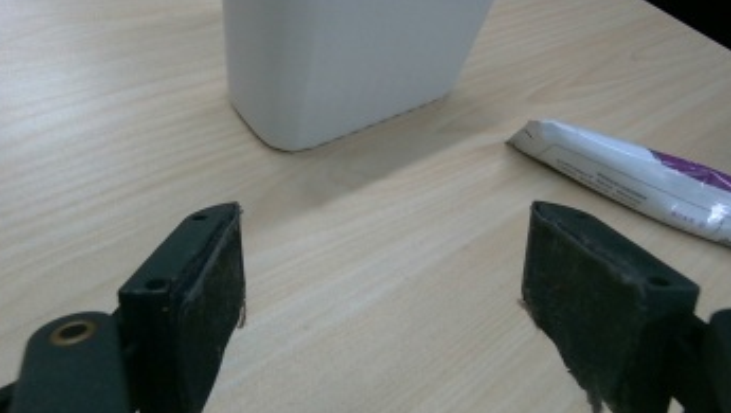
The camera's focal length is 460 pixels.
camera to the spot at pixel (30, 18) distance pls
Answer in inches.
10.9
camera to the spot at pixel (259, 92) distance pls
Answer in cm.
22.5
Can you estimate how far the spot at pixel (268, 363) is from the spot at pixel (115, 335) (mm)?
123
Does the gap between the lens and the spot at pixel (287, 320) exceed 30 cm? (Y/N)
N
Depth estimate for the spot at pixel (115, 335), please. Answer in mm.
63
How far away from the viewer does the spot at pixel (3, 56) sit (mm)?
250
